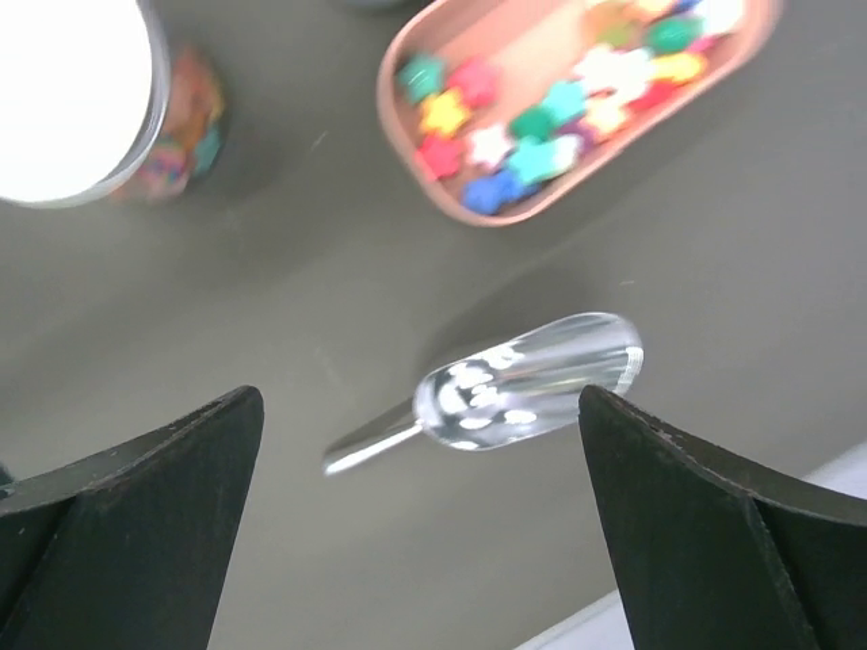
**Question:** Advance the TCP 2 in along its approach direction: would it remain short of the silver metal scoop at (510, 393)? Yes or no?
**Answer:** Yes

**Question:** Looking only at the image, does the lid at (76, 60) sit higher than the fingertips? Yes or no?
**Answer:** Yes.

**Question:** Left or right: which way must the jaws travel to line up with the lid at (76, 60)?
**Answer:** Going by the photo, left.

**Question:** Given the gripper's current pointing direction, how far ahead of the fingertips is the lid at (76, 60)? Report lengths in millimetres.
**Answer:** It's 92 mm.

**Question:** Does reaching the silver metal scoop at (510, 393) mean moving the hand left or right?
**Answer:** Pretty sure it's right.

